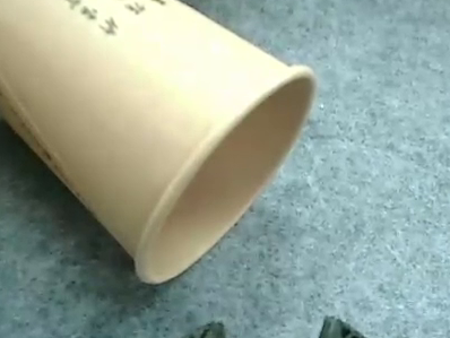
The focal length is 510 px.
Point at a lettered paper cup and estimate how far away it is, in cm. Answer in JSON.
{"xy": [162, 117], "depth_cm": 11.2}
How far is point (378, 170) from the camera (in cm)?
21.0
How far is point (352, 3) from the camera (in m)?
0.24
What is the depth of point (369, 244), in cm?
19.7
